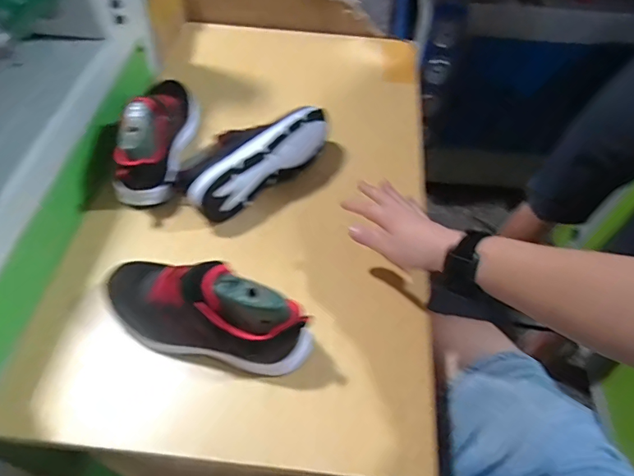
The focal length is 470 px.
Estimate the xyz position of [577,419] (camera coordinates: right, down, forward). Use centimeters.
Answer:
(29.0, 20.3, 52.1)

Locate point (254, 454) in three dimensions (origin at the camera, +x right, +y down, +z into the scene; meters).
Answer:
(-0.063, 0.218, 0.472)

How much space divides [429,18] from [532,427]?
106.7cm

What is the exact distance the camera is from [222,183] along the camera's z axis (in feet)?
2.007

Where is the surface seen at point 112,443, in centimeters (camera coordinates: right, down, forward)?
(-20.7, 20.8, 47.4)

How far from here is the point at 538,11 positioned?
3.910 ft

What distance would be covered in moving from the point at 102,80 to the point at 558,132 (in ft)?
4.335

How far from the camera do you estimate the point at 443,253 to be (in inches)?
20.15

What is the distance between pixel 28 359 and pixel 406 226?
0.444 meters

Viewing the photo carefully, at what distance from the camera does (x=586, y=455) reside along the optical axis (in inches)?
19.30

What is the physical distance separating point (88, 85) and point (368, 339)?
529 millimetres

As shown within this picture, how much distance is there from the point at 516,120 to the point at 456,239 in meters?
1.126

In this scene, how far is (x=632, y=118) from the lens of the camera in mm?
732

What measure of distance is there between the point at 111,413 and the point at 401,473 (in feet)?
1.011

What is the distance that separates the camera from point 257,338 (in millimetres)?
481

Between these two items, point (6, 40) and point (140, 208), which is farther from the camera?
point (140, 208)

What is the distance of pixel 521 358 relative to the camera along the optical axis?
58.8cm

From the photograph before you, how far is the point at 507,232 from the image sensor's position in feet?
4.841

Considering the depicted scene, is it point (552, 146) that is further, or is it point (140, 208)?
point (552, 146)

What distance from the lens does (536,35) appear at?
1.250 m

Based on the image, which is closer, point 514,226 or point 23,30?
point 23,30

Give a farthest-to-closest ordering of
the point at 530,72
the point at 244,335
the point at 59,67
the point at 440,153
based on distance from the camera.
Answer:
1. the point at 440,153
2. the point at 530,72
3. the point at 59,67
4. the point at 244,335

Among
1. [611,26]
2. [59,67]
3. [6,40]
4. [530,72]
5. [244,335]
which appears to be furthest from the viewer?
[530,72]
